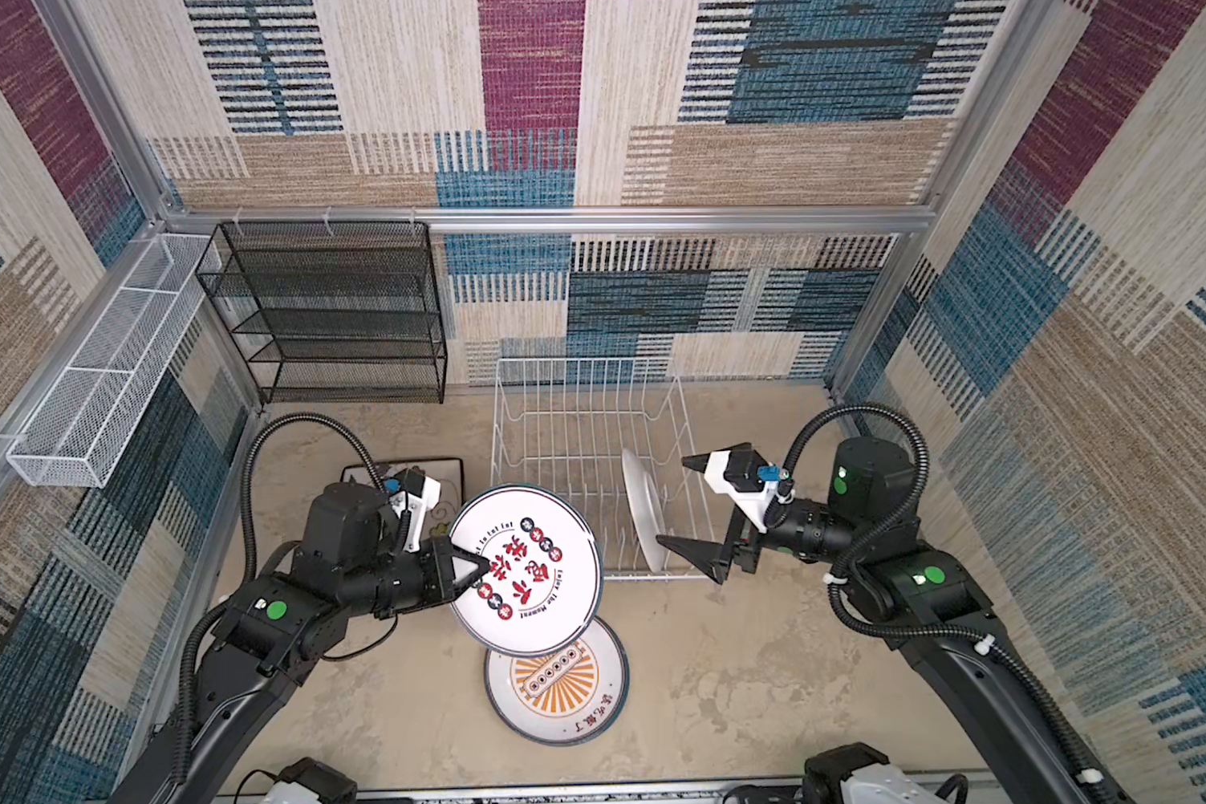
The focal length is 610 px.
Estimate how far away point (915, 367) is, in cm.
103.6
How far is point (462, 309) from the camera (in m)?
1.126
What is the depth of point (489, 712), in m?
0.819
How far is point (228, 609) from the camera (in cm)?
48.9
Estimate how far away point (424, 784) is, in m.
0.784
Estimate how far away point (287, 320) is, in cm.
112.8
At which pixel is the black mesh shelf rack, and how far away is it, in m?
(320, 312), 1.117 m
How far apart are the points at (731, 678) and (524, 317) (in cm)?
70.1
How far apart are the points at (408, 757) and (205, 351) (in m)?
0.772
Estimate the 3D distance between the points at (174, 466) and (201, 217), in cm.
39.6
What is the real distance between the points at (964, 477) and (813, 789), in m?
0.546
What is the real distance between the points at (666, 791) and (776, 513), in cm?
44.1
